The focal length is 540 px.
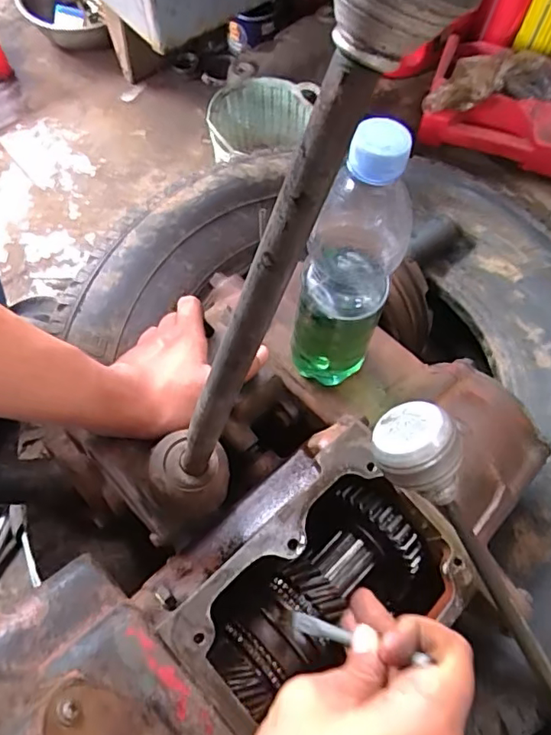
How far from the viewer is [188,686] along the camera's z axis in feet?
1.115

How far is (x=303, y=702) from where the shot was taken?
23.6cm

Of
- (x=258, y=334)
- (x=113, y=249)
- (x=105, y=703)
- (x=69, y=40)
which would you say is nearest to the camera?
(x=258, y=334)

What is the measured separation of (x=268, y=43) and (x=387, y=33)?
3.031ft

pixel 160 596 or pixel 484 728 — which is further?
pixel 484 728

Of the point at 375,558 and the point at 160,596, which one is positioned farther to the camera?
the point at 375,558

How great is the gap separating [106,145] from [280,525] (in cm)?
80.3

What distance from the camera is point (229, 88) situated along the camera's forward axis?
2.771ft

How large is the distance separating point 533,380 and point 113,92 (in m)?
0.862

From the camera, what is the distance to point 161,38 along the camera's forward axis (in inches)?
29.85

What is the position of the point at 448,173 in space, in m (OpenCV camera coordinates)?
(0.217, -0.244, 0.686)

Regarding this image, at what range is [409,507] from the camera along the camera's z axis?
41.7 cm

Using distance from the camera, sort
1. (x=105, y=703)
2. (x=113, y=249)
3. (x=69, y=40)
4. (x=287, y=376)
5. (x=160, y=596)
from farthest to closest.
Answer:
(x=69, y=40), (x=113, y=249), (x=287, y=376), (x=160, y=596), (x=105, y=703)

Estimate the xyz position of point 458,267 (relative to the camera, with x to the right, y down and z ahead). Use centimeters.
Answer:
(22.5, -12.3, 67.0)

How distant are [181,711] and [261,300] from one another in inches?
10.80

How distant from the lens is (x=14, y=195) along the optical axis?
900mm

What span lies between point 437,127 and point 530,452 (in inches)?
22.97

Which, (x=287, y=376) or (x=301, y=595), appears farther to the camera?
(x=287, y=376)

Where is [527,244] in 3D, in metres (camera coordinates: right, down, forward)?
(0.291, -0.143, 0.629)

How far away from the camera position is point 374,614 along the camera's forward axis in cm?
30.2

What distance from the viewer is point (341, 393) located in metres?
0.489

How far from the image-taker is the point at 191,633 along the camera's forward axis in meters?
0.346

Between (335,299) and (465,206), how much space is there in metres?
0.369
